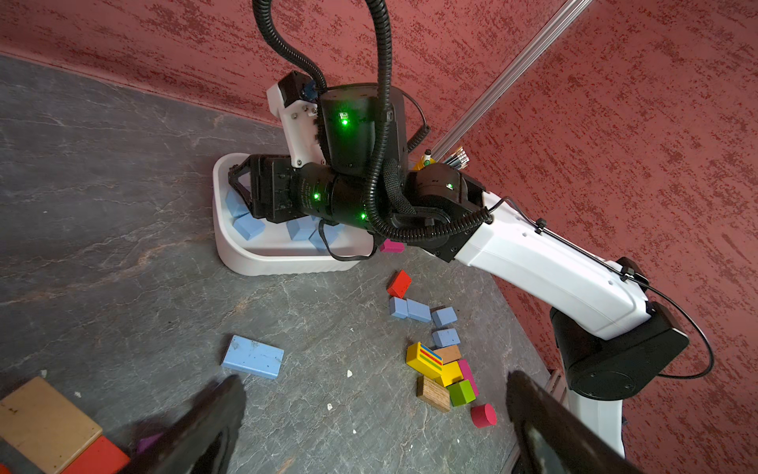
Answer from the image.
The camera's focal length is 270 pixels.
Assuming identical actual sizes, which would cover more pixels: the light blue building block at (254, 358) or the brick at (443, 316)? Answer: The light blue building block
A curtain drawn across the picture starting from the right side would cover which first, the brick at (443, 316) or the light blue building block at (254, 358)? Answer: The brick
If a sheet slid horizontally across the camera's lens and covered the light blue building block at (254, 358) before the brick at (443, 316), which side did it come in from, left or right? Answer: Left
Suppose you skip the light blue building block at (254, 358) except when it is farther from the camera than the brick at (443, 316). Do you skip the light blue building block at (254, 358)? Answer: Yes
